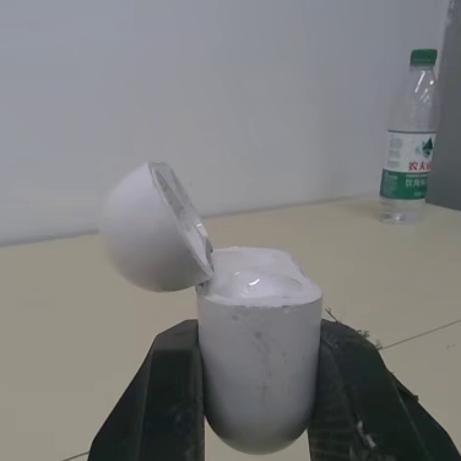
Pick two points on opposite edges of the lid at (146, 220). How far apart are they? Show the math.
Real size: about 2.0 cm
Edge pixels: (125, 177), (180, 288)
Size in the image = sqrt((180 - 125)^2 + (288 - 177)^2) = 124 px
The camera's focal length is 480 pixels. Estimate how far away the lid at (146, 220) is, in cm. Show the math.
Depth = focal length * real size / size in the image = 480 * 2.0 / 124 = 7.7 cm
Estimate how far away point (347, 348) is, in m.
0.076
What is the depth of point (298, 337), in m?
0.074
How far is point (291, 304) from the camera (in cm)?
7.3
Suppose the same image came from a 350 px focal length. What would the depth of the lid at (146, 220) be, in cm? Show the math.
Depth = focal length * real size / size in the image = 350 * 2.0 / 124 = 5.6 cm
